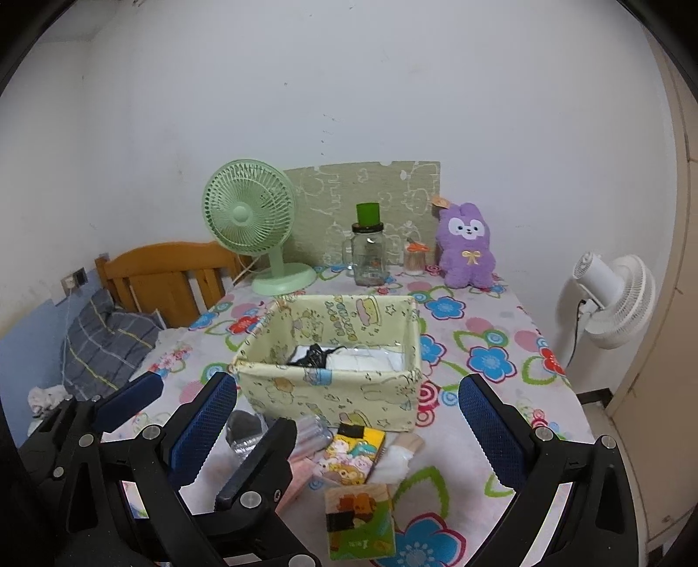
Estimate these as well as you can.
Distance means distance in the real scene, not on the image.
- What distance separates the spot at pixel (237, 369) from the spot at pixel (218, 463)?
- I get 12.3 centimetres.
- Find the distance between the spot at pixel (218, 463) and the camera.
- Depth: 24.0 centimetres.
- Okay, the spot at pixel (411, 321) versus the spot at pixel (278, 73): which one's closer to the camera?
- Closer: the spot at pixel (411, 321)
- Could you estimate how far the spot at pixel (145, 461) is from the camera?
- About 4.9 centimetres from the camera.
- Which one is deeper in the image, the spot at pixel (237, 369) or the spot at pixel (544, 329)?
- The spot at pixel (544, 329), I'd say.
